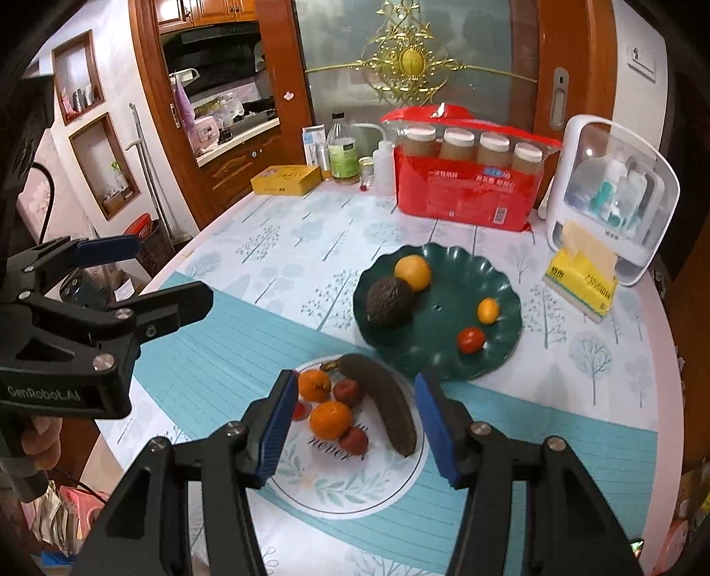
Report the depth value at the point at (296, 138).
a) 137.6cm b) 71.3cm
b
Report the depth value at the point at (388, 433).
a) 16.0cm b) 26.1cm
b
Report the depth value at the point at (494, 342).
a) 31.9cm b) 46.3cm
a
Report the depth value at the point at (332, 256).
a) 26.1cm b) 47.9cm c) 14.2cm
b
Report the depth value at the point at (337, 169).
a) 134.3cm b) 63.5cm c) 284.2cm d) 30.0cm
b
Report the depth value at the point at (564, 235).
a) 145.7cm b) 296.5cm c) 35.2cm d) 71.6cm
c
